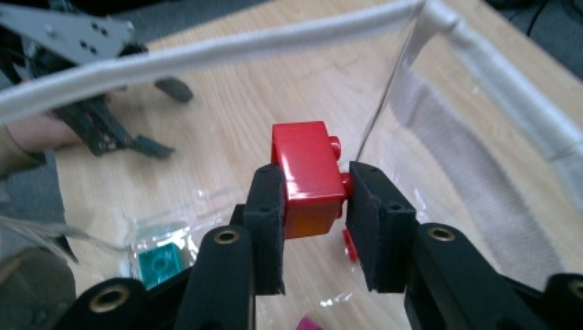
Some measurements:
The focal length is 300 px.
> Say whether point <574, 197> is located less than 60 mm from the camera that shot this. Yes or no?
No
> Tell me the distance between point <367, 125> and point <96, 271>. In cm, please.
About 31.2 cm apart.
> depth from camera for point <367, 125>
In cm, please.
Roughly 34.1 cm from the viewpoint.
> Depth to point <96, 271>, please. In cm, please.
Point <96, 271> sits about 27.6 cm away.
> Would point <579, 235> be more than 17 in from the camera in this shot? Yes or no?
No
